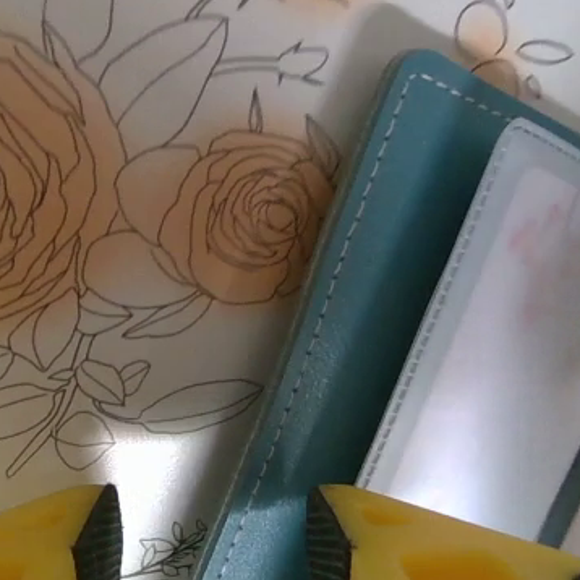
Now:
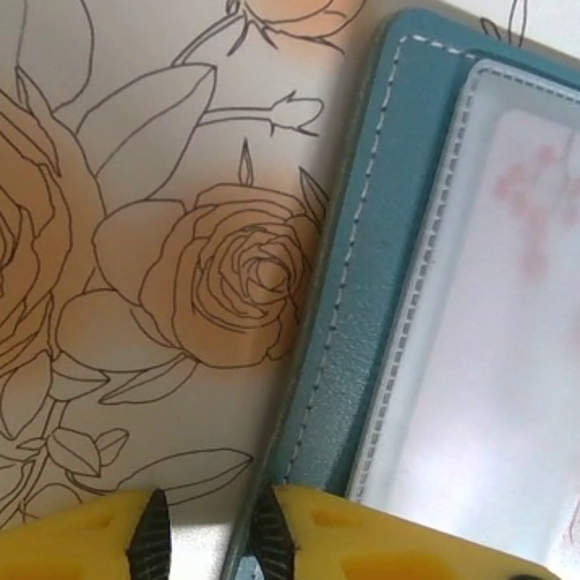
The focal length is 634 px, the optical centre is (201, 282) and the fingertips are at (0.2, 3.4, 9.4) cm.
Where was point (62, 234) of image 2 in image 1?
[87, 179]
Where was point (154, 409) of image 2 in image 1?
[173, 342]
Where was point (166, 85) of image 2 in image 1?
[181, 36]
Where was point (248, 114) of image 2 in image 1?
[258, 64]
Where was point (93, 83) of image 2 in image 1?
[113, 36]
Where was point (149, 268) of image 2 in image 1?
[167, 210]
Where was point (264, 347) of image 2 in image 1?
[274, 285]
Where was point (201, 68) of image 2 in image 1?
[214, 21]
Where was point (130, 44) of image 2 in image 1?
out of view
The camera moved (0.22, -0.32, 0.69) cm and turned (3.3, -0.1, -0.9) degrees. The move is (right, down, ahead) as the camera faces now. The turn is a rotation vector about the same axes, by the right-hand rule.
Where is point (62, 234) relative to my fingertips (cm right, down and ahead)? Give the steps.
Same point in image 1: (87, 179)
Lens distortion: small
With the camera's turn undone = (87, 179) rotated by (-3.3, 0.1, 0.9) degrees = (90, 214)
Disparity in x = 90 - 62 = 28 px
Pixels from centre = 90 - 201 = -111 px
Depth = (focal length · move right - pixels from centre · move ahead) / disparity = (634 · 0.22 - (-111) · 0.69) / 28 = (139.48 - (-76.59)) / 28 = 216.07 / 28 = 7.7 cm
Right of the camera = (x - centre x) · depth / focal length = (62 - 201) · 7.7 / 634 = -1.7 cm
Down from the camera = (y - centre y) · depth / focal length = (234 - 282) · 7.7 / 634 = -0.6 cm
From the fingertips = (right, down, depth) - fingertips = (-1.7, -0.6, 7.7) - (0.2, 3.4, 9.4) = (-1.9, -4.0, -1.7) cm
If I closed now, would that point be between the fingertips? no
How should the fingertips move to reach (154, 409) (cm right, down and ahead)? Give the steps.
Same point in image 1: (173, 342)
Lens distortion: small
With the camera's turn undone = (173, 342) rotated by (-3.3, 0.1, 0.9) degrees = (173, 379)
Disparity in y = 379 - 409 = -30 px
Pixels from centre = 379 - 282 = 97 px
Depth = (focal length · move down - pixels from centre · move ahead) / disparity = (634 · (-0.32) - 97 · 0.69) / (-30) = (-202.88 - 66.93) / (-30) = -269.81 / (-30) = 9.0 cm
Right of the camera = (x - centre x) · depth / focal length = (154 - 201) · 9.0 / 634 = -0.7 cm
Down from the camera = (y - centre y) · depth / focal length = (409 - 282) · 9.0 / 634 = 1.8 cm
From the fingertips = (right, down, depth) - fingertips = (-0.7, 1.8, 9.0) - (0.2, 3.4, 9.4) = (-0.9, -1.6, -0.4) cm
If I closed now, would that point be between the fingertips? maybe
